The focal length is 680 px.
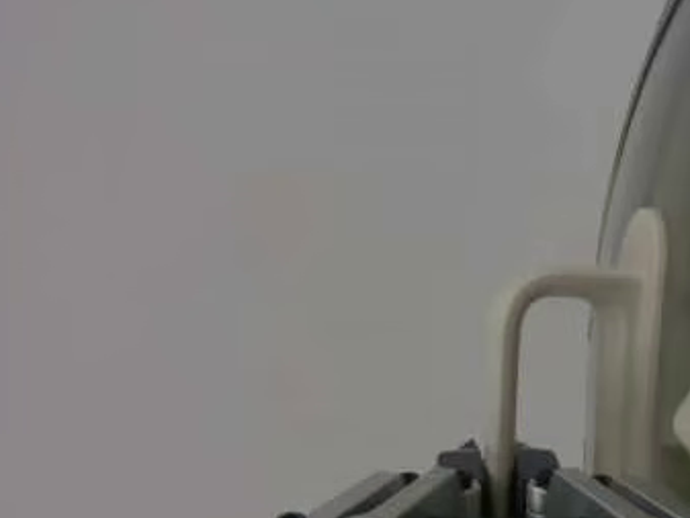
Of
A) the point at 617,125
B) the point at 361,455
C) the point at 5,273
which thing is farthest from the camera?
the point at 5,273

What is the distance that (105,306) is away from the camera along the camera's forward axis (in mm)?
551

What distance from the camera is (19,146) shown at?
554 millimetres

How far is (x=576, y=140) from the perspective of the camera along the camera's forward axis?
49.1 cm

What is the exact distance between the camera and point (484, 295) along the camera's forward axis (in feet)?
1.668

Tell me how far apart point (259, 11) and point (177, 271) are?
0.204 metres

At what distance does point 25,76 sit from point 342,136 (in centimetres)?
23.7

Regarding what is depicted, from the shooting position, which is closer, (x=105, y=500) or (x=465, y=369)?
(x=465, y=369)

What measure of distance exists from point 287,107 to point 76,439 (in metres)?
0.301

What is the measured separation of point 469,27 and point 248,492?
1.288 feet

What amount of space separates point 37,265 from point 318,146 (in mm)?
229

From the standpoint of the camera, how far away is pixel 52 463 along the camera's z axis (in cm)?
55.7

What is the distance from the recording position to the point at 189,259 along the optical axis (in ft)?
1.781

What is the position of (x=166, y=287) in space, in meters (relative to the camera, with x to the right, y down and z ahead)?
(-0.132, 0.023, 0.545)

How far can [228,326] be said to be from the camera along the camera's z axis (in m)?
0.543

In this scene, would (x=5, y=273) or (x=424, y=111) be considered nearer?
(x=424, y=111)

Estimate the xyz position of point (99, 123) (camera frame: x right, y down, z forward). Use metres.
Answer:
(-0.179, -0.100, 0.546)

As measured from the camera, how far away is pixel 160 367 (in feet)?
1.798

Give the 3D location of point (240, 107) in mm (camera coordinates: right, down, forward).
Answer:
(-75, -113, 533)

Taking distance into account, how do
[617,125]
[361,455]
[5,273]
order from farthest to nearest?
[5,273] → [361,455] → [617,125]

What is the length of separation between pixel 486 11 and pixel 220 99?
21.0 centimetres

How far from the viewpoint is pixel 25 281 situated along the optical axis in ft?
1.823
